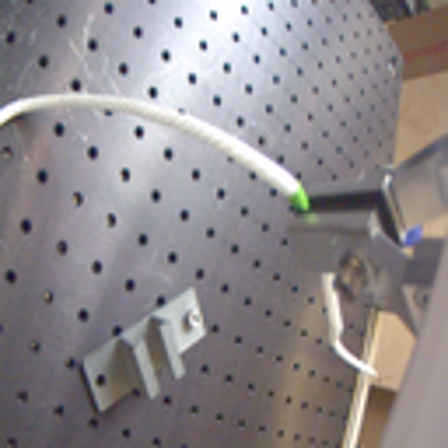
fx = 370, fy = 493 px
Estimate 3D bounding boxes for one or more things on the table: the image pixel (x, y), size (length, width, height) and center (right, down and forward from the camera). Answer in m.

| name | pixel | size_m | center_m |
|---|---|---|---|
| metal bracket | [159, 341] | [0.090, 0.031, 0.029] | [-0.047, 0.064, 0.235] |

